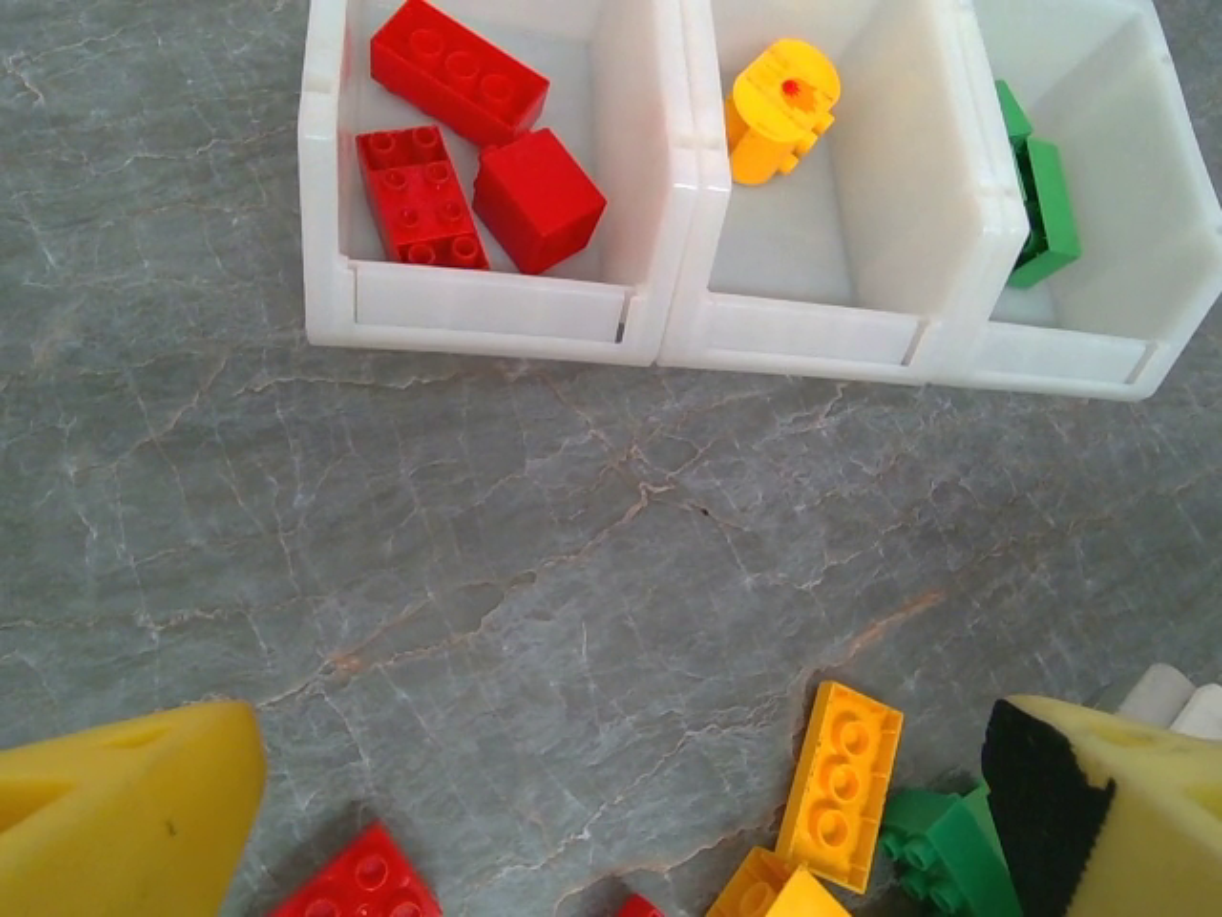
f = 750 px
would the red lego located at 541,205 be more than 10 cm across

no

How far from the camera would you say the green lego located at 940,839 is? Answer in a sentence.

It's 25.4 cm away.

